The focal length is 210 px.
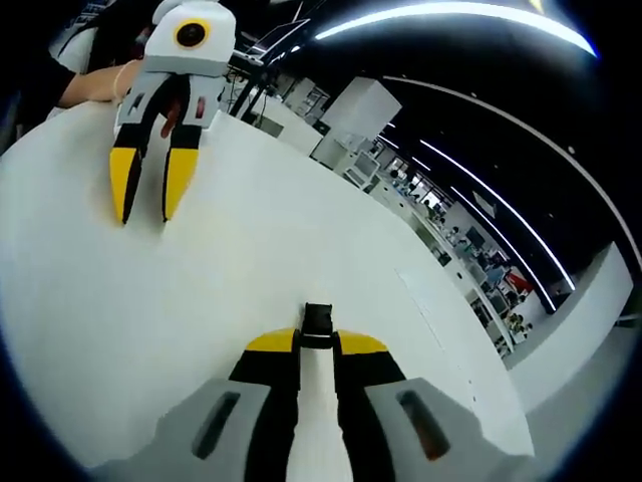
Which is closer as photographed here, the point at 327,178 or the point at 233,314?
the point at 233,314

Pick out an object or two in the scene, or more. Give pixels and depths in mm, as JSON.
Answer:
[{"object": "buckle", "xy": [319, 326], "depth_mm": 134}]

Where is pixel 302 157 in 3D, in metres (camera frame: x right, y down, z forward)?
(-0.050, -0.238, 0.575)

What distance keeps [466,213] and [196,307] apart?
5743mm

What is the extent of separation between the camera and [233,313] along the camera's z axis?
0.118 metres

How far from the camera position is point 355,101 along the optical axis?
391.5 centimetres

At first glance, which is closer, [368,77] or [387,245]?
[387,245]

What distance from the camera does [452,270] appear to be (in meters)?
1.926

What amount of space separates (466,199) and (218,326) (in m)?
5.806

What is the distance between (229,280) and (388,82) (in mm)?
5499

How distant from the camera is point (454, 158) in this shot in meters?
4.245

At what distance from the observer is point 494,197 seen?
3645 millimetres

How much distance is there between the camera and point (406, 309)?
0.269 meters

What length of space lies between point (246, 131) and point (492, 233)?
5578mm

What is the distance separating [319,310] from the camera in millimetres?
143

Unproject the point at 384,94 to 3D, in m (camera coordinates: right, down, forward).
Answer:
(1.485, -3.328, 3.865)

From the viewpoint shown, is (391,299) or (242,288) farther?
(391,299)

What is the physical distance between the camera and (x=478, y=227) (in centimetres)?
413.5
